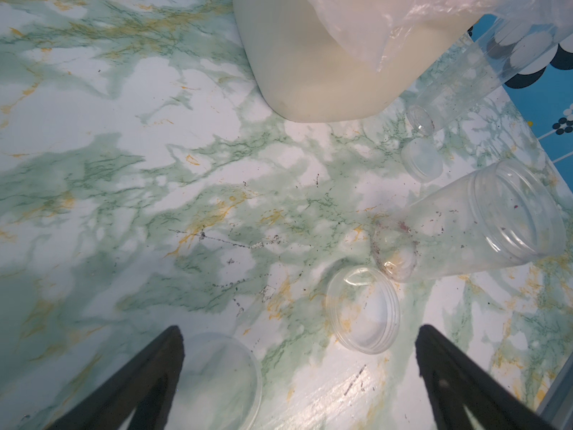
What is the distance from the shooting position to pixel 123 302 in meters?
0.16

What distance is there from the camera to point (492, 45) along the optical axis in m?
0.25

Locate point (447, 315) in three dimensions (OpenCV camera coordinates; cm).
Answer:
(16.9, 9.8, 25.1)

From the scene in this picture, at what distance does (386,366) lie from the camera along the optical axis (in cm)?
21.1

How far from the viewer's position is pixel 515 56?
24.0 cm

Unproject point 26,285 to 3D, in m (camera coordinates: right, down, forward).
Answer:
(-0.151, 0.038, 0.148)

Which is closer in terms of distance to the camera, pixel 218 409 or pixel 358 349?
pixel 218 409

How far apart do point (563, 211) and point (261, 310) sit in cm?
58.3

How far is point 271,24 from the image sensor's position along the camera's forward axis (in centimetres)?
18.7

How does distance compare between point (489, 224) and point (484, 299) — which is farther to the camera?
point (484, 299)

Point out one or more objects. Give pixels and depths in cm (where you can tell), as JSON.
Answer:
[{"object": "taller clear jar", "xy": [461, 82]}, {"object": "small lid", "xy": [422, 159], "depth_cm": 30.3}, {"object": "uncapped jar", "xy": [479, 223], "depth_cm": 15.1}]

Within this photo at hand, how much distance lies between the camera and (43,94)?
0.18 m

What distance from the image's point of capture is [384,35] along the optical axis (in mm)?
124

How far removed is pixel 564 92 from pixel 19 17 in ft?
2.80

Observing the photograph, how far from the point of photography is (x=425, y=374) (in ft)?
0.30

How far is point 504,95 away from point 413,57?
491mm

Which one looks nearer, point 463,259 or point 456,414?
point 456,414

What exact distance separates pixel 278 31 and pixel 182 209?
151mm
